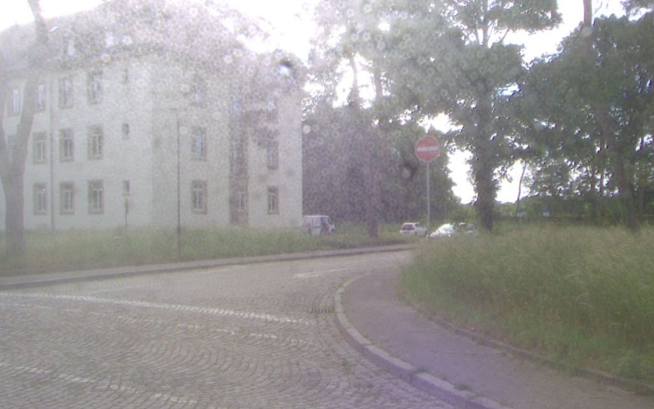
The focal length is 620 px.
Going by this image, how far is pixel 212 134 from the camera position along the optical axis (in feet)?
145

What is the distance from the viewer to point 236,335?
347 inches

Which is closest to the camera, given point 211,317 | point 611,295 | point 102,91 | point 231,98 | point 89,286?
point 611,295

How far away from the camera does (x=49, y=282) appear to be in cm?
1657

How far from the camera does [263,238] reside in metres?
28.9

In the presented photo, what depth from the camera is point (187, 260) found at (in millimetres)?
23187

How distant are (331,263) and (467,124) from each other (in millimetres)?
8091

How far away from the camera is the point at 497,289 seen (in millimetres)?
8292

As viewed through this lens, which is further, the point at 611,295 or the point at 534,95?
the point at 534,95

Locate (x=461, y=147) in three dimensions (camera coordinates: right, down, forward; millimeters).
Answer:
(4697, -1905, 21443)

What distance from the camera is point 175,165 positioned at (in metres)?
41.0

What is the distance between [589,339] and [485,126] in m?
11.0

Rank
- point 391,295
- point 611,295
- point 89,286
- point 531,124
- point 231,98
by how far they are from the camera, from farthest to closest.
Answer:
1. point 231,98
2. point 531,124
3. point 89,286
4. point 391,295
5. point 611,295

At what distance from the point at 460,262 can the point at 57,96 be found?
1638 inches

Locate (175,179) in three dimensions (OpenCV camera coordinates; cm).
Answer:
(-986, -154, 4098)

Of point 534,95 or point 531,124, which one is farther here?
point 531,124

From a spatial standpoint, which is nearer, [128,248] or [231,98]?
[128,248]

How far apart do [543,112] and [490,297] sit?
9986 millimetres

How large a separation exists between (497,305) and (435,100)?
10584 mm

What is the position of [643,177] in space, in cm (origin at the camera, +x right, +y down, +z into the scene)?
(2256, -184, 4312)

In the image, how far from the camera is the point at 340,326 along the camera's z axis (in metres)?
9.40

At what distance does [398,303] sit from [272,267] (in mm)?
9888

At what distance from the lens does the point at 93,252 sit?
21.1 metres
